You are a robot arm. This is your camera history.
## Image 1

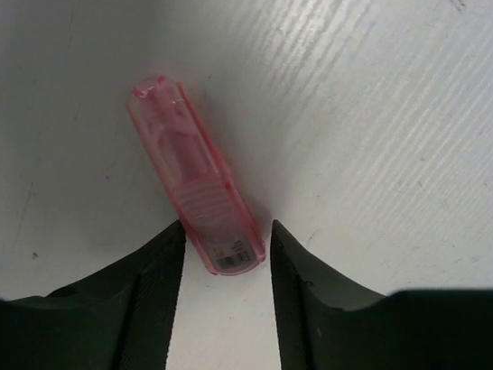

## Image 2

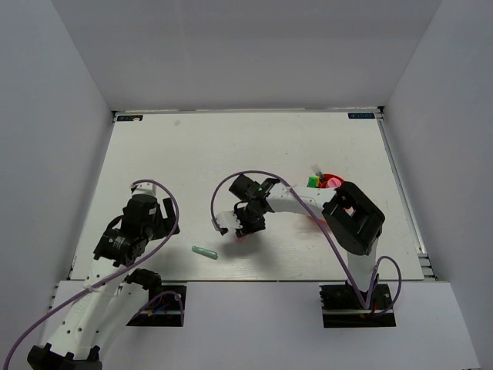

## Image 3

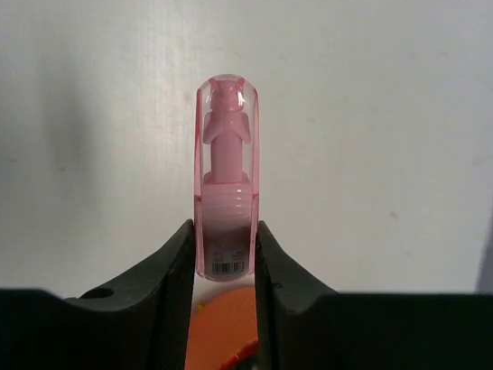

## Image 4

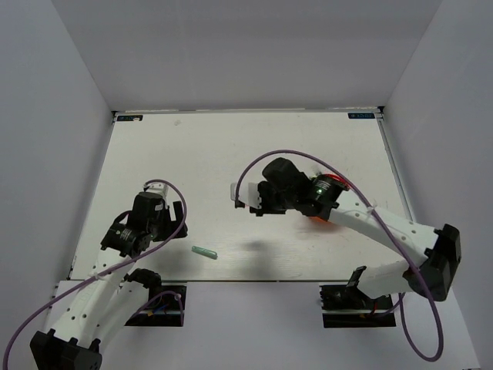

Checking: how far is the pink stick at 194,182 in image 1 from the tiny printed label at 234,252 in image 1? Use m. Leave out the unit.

0.032

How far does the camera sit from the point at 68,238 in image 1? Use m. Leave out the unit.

0.147

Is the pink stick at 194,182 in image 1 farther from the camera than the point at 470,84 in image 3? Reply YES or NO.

NO

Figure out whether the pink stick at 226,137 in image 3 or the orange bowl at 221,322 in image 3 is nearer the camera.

pink stick

